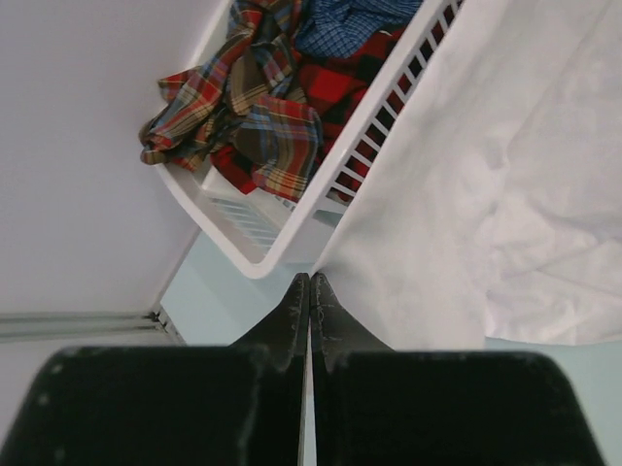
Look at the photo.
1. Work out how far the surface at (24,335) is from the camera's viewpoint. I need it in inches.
22.2 in
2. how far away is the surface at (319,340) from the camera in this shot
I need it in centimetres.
8.3 cm
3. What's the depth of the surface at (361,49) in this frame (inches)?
17.7 in
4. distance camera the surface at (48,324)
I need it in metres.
0.596 m
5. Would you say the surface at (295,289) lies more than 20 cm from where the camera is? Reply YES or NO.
NO
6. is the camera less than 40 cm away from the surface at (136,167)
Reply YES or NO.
NO
